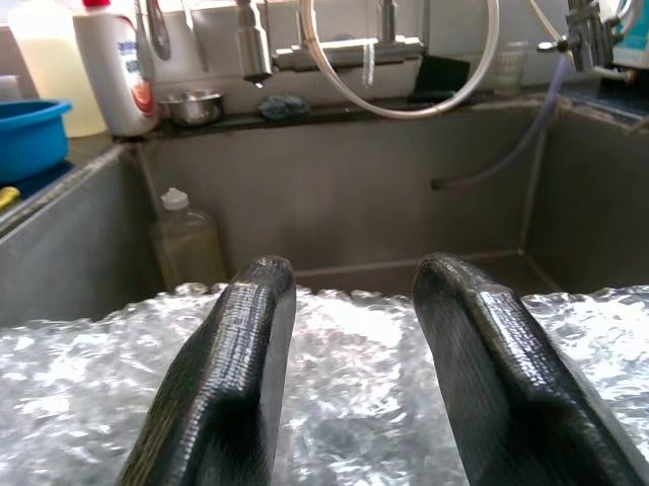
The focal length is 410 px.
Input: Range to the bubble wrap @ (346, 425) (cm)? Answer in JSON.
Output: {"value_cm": 9.9}
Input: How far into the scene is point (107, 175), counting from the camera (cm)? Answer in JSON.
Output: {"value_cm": 44.5}
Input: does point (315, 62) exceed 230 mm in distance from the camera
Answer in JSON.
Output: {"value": true}
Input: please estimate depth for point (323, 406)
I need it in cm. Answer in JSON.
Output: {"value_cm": 10.2}
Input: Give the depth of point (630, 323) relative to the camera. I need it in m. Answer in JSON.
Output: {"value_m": 0.113}
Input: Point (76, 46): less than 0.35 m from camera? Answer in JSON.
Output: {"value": false}
